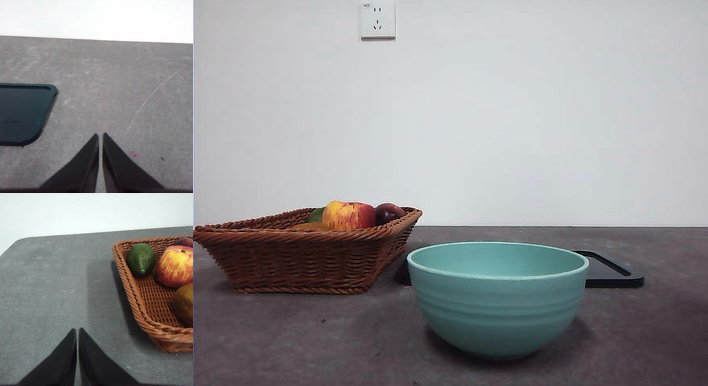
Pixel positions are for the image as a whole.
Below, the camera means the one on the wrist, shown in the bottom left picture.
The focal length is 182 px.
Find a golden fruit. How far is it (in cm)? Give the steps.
Pixel: (190, 304)
Opposite edges: (187, 284), (187, 325)
Span in the image = 325 - 284 = 41 px
Real span ≈ 5.8 cm
Distance from the camera = focal length * real span / span in the image = 182 * 5.8 / 41 = 25.7 cm
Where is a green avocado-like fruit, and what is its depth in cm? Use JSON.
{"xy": [140, 259], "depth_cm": 34.8}
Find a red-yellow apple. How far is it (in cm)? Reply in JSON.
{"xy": [179, 265], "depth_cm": 29.5}
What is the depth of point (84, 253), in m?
0.54
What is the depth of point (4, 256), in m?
0.58
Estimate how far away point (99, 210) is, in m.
0.66
